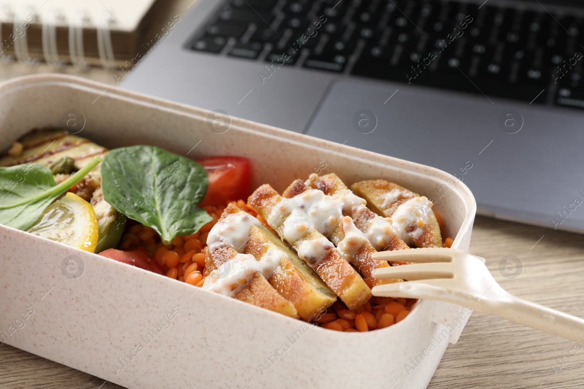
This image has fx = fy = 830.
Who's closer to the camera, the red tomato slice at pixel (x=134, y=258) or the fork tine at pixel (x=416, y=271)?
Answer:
The closer one is the fork tine.
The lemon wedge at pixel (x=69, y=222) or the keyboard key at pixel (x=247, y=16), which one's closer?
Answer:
The lemon wedge is nearer the lens.
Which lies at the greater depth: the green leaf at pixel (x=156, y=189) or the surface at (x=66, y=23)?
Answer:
The surface at (x=66, y=23) is the more distant one.
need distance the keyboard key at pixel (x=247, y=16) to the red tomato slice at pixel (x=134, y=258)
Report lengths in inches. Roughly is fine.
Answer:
Around 8 inches, point to point.
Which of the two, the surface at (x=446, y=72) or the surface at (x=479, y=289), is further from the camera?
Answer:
I think the surface at (x=446, y=72).
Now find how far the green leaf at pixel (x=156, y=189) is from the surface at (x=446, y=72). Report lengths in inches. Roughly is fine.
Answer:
Roughly 7 inches.
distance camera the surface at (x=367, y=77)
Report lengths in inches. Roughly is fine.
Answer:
About 18 inches from the camera.
